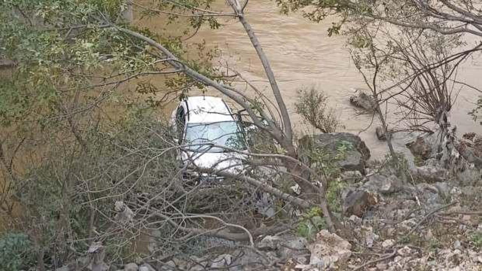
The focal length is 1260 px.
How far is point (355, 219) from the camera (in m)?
15.98
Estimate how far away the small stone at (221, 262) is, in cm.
1603.1
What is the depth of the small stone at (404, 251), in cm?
1252.3
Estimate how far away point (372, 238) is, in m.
13.62
